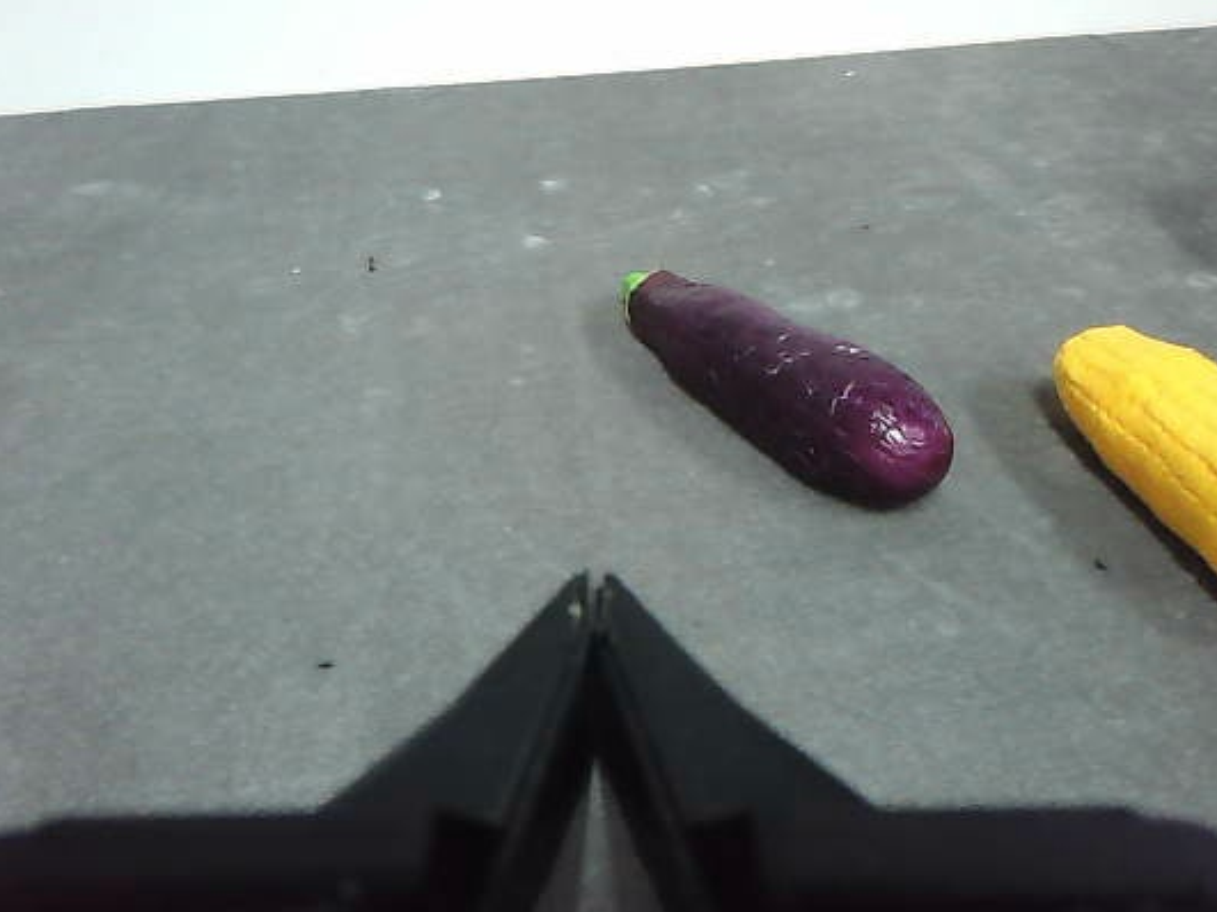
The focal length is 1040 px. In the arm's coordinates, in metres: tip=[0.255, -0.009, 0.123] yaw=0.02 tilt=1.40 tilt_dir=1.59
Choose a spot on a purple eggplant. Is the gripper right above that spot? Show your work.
Purple eggplant: pixel (794, 388)
Going straight down, the gripper lands: below the picture
Error right in the picture ~ 0.061 m
Error up in the picture ~ 0.182 m
Picture right, in the arm's axes = (cos(yaw), sin(yaw)) = (cos(0.02), sin(0.02)) = (1.000, 0.020)
Picture up, in the arm's axes = (-sin(yaw), cos(yaw)) = (-0.020, 1.000)
Move = error right * picture right + error up * picture up = 0.061 * (1.000, 0.020) + 0.182 * (-0.020, 1.000) = (0.057, 0.183) m
Target = tip + move = (0.255, -0.009) + (0.057, 0.183) = (0.312, 0.174) m
Distance to move = sqrt(0.057**2 + 0.183**2) = 0.192 m
Lined up (within 0.02 m)? 0.192 >= 0.02, so no
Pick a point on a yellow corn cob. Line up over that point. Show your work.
Yellow corn cob: pixel (1195, 464)
Going straight down, the gripper lands: below the picture
Error right in the picture ~ 0.163 m
Error up in the picture ~ 0.138 m
Picture right, in the arm's axes = (cos(yaw), sin(yaw)) = (cos(0.02), sin(0.02)) = (1.000, 0.020)
Picture up, in the arm's axes = (-sin(yaw), cos(yaw)) = (-0.020, 1.000)
Move = error right * picture right + error up * picture up = 0.163 * (1.000, 0.020) + 0.138 * (-0.020, 1.000) = (0.160, 0.141) m
Target = tip + move = (0.255, -0.009) + (0.160, 0.141) = (0.415, 0.132) m
Distance to move = sqrt(0.160**2 + 0.141**2) = 0.213 m
Lined up before the move (within 0.02 m)? 0.213 >= 0.02, so no
